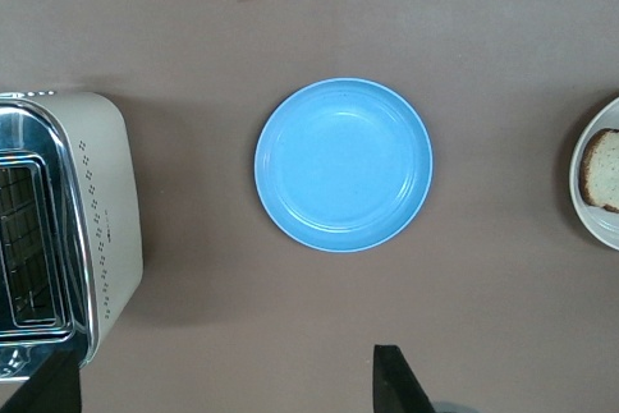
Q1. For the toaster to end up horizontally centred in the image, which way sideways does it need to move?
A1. Right.

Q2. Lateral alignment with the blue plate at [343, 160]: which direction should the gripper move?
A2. Right.

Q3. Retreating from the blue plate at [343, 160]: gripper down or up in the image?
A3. Down.

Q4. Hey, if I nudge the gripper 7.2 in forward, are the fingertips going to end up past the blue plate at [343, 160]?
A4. No.

